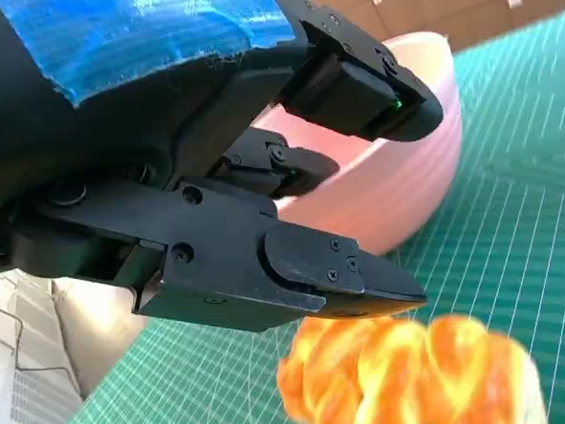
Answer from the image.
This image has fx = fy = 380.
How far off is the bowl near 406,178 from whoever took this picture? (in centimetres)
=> 18.2
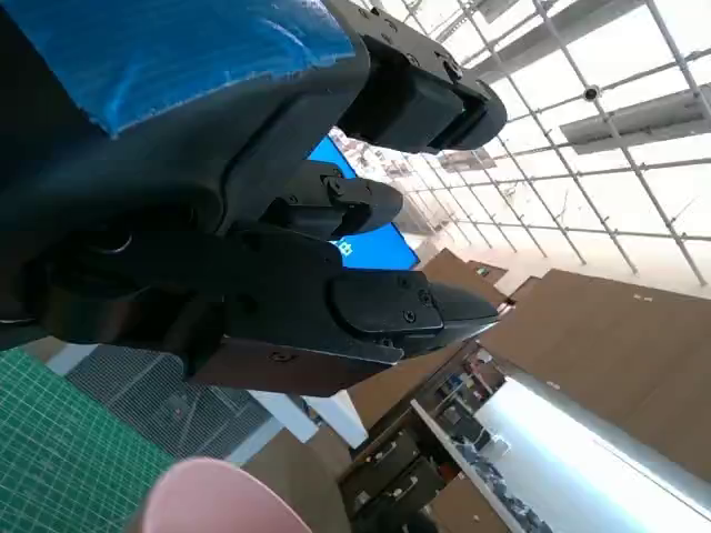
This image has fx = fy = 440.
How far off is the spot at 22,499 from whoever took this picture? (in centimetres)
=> 25.9
